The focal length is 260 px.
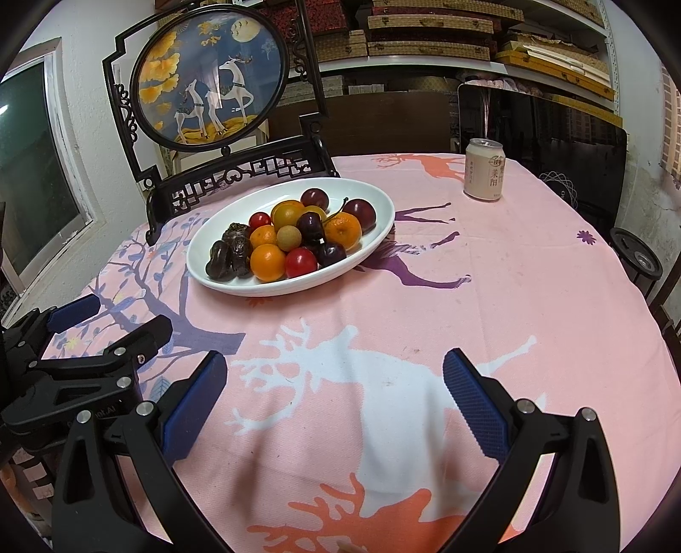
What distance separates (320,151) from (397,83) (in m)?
0.861

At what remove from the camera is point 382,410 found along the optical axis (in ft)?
0.501

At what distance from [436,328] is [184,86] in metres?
0.537

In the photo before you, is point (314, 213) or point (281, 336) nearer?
point (281, 336)

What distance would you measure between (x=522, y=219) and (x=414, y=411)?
306 millimetres

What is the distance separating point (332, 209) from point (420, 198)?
0.133 m

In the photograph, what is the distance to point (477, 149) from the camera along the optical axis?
31.1 cm

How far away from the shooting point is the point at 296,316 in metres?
0.225

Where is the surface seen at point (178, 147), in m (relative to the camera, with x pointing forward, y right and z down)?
(0.379, -0.294, -0.242)

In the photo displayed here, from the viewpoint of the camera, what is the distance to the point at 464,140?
88.4 centimetres

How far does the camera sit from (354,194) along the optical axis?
355 mm

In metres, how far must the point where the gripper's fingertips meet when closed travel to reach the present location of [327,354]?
0.067

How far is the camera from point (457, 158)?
0.506 m

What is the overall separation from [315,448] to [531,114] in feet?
8.683

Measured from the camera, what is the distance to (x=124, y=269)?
1.193 ft

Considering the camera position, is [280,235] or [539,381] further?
[280,235]

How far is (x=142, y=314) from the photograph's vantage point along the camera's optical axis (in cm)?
25.5

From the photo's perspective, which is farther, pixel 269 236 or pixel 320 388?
pixel 269 236

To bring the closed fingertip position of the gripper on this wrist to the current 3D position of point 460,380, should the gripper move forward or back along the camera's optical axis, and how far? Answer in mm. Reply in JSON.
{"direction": "back", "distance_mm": 43}

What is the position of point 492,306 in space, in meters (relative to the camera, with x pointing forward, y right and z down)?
(0.198, 0.135, 0.025)

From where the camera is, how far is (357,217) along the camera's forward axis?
0.281 meters

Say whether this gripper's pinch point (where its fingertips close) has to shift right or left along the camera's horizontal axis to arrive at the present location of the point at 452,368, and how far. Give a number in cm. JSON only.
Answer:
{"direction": "right", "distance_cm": 4.6}

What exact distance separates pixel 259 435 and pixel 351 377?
7.6 cm

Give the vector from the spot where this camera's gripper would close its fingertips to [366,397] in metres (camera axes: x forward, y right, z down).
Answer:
(0.032, 0.018, 0.043)

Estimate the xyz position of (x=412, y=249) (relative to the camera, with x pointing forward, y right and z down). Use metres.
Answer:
(0.274, 0.082, -0.030)

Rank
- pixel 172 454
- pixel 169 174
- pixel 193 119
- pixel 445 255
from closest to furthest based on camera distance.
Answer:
pixel 172 454 → pixel 445 255 → pixel 193 119 → pixel 169 174

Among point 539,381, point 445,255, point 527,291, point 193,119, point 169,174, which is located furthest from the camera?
point 169,174
